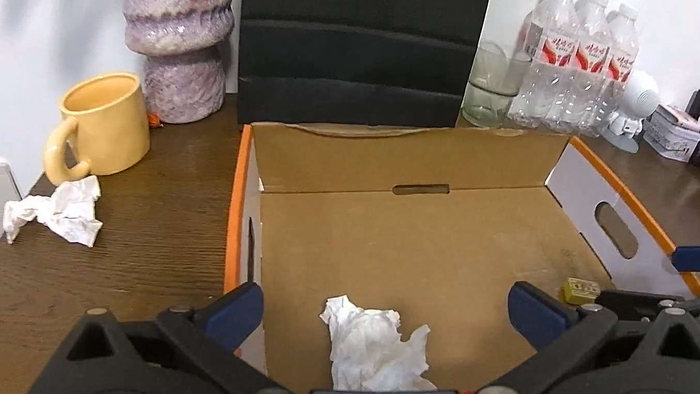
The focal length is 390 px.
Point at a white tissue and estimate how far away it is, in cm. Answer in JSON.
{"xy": [369, 356], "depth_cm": 20.2}
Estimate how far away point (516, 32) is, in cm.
50.2
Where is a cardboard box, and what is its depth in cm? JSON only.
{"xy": [421, 223], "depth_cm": 34.0}
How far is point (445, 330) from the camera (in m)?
0.257
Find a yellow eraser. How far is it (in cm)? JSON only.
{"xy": [575, 290], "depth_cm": 28.4}
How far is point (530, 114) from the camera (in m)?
0.533
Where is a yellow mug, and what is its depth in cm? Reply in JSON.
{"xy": [103, 125], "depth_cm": 28.8}
